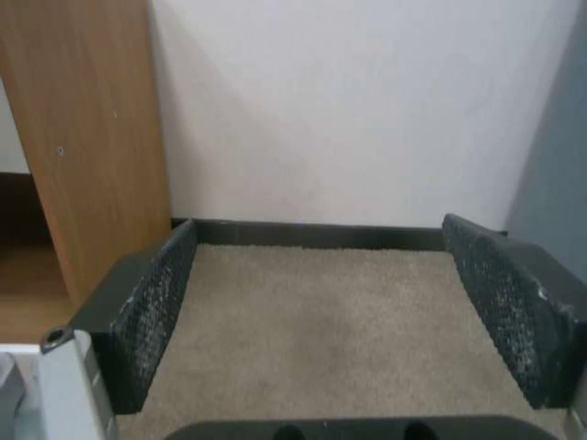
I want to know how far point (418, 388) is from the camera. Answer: 518 mm
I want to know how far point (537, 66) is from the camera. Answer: 628 mm
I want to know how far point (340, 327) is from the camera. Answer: 599 mm
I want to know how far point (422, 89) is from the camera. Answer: 641 mm
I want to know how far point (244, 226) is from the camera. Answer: 752 mm
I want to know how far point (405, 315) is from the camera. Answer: 638 mm
